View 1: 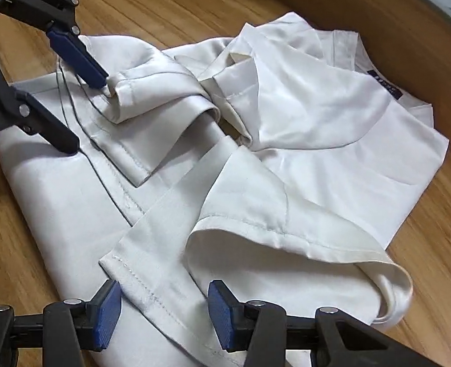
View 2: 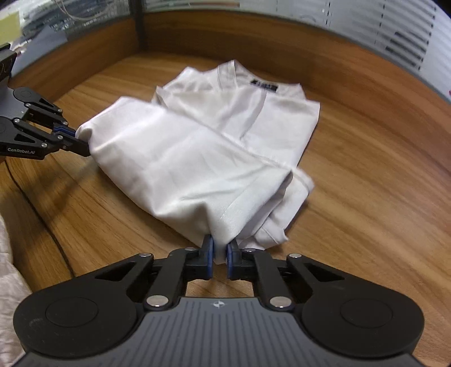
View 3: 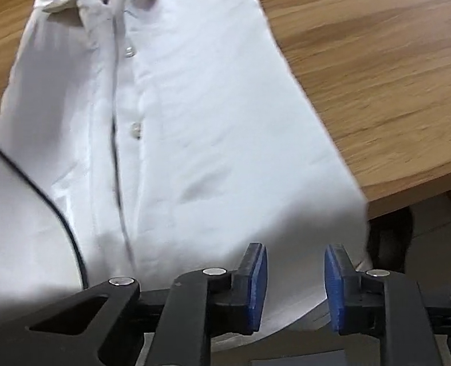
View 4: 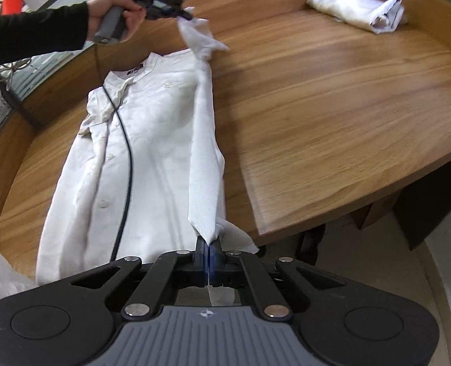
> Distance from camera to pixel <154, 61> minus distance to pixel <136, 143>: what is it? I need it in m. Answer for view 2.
~0.238 m.
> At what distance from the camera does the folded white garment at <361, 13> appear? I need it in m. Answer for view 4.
~0.386 m.
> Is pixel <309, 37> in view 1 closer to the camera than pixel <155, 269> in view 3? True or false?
False.
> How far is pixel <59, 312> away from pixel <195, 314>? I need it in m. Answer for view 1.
~0.073 m.
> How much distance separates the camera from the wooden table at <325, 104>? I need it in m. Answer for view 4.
~0.297 m.
